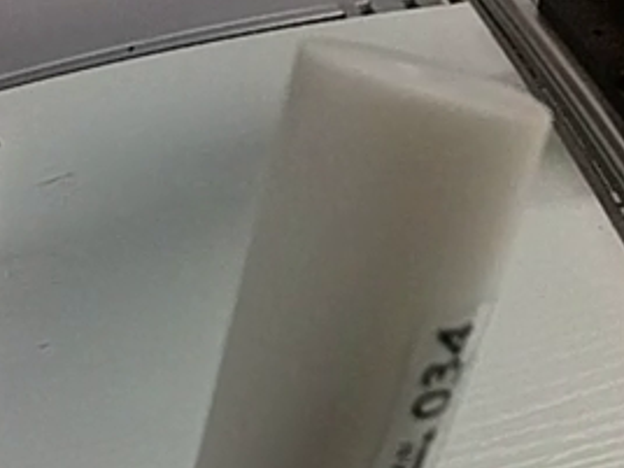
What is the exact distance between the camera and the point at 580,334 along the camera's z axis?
0.995 feet

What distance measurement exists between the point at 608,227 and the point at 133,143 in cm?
23.4

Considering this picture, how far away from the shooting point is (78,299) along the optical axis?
0.33 meters

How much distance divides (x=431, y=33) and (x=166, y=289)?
0.730ft

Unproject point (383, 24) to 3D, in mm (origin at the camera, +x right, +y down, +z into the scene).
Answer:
(42, -123, 454)

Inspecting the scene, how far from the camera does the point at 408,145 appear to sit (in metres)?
0.04

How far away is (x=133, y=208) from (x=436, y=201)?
34.0 cm

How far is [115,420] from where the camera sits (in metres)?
0.29

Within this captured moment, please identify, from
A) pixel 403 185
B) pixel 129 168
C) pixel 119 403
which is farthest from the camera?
pixel 129 168

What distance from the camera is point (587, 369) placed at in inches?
11.51

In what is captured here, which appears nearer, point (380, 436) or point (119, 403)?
point (380, 436)

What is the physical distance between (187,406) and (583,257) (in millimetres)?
177

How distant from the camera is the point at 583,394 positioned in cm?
28.5

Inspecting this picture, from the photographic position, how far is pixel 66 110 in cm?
42.2

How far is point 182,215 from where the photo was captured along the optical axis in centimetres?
36.0

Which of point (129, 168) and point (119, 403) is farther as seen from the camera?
point (129, 168)

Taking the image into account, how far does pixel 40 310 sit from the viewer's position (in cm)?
32.9

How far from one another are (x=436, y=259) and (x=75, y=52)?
0.49 m

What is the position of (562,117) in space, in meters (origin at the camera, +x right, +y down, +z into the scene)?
(0.128, -0.061, 0.393)

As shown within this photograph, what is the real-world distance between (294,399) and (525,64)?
415 mm

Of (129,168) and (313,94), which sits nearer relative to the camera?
(313,94)

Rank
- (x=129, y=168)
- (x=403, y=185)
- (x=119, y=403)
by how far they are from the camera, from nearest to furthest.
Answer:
(x=403, y=185), (x=119, y=403), (x=129, y=168)

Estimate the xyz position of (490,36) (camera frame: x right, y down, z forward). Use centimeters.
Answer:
(10.3, -11.5, 44.2)
